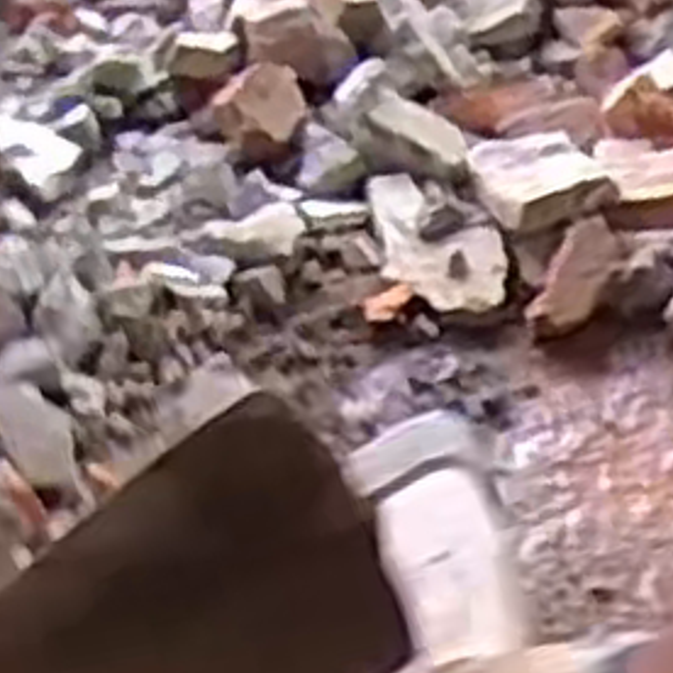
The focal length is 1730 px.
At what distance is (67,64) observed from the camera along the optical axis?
1.40 metres

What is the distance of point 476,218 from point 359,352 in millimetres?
161

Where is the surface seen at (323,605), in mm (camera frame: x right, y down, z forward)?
(-7, 133, 847)

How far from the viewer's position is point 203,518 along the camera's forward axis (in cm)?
81.9

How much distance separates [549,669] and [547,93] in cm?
91.8

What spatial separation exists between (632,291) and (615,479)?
16.3 centimetres

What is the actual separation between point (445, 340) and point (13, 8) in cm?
50.0

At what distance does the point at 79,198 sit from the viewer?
4.142 ft

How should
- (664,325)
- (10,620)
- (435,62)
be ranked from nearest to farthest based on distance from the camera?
(10,620), (664,325), (435,62)

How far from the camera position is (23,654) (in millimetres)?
791

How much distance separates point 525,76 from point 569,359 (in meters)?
0.32

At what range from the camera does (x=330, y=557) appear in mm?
848

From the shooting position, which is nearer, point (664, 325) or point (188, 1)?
point (664, 325)

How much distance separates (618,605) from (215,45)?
1.903 ft

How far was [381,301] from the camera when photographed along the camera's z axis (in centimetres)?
121.3

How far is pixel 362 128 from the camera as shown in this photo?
51.57 inches

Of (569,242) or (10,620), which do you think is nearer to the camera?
(10,620)

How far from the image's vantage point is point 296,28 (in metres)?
1.36

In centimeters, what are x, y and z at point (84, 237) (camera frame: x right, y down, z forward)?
(-17.8, -7.0, 121.9)

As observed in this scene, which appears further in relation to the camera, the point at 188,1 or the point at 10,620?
the point at 188,1

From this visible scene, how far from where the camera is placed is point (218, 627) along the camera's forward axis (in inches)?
32.66

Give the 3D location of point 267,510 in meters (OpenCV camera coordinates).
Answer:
(-0.034, 0.085, 0.834)

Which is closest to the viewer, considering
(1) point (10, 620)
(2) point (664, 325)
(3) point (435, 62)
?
(1) point (10, 620)
